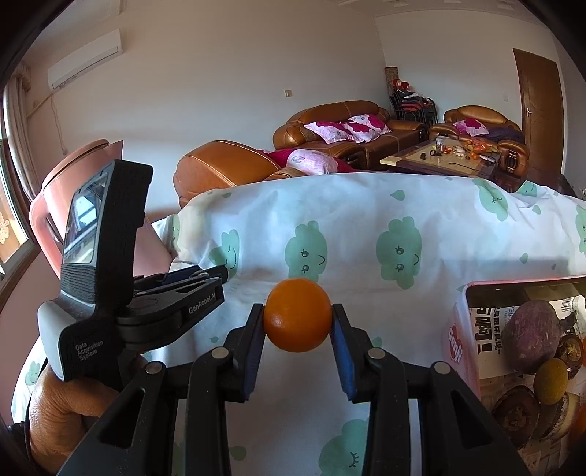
Q1. For this image, determine the depth of the orange near (297, 308). Give it in centimeters. Just the number.
A1. 10.4

Q2. How wide is the orange near (297, 308) from the gripper's point of view? Give it in centimeters. Just the number.
A2. 3.3

